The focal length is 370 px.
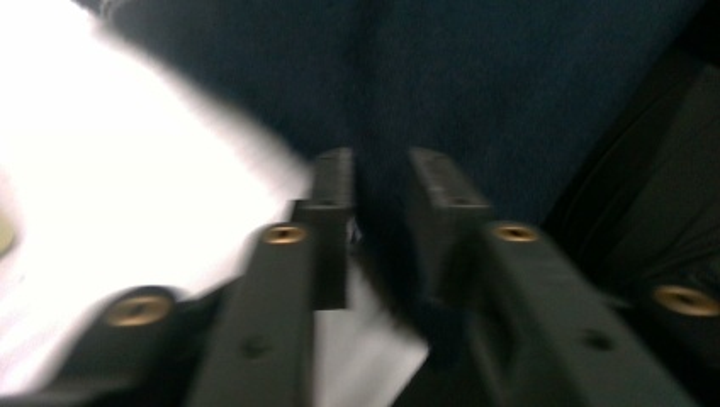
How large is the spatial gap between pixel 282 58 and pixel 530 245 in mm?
126

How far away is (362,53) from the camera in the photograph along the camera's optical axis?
0.148 meters

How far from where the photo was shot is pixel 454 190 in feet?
0.304

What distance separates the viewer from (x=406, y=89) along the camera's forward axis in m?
0.147

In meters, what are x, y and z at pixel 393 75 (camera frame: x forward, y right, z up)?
(0.147, 0.013, 0.051)

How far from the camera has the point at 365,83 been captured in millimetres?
148

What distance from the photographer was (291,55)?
0.153 meters

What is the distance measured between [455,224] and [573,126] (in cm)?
10.0

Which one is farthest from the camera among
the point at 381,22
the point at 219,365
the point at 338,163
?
the point at 381,22

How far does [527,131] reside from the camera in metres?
0.147

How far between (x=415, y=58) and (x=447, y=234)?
9.0 cm

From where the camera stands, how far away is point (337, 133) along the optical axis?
0.151 m

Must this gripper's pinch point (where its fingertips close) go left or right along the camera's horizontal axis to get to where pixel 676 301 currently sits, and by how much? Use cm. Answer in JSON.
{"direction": "right", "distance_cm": 5.1}

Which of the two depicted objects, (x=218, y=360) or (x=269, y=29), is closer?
(x=218, y=360)

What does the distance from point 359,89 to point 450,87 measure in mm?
36

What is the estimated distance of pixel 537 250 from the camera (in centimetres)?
7.3

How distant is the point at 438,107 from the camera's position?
0.146m

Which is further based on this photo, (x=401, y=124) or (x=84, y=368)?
(x=401, y=124)

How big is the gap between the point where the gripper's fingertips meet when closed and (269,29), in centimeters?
9.4

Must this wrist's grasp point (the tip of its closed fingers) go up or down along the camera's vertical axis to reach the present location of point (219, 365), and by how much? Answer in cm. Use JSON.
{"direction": "down", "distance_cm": 2.6}

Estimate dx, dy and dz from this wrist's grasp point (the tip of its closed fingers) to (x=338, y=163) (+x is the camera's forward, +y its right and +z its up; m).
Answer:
(0.001, -0.011, 0.007)

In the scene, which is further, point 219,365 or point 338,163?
point 338,163

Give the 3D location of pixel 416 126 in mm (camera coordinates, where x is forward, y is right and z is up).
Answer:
(147, 22, 31)

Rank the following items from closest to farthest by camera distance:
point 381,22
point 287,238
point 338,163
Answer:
point 287,238 < point 338,163 < point 381,22

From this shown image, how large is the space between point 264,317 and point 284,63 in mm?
126

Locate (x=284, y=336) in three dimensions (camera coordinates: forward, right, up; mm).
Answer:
(53, -11, -19)
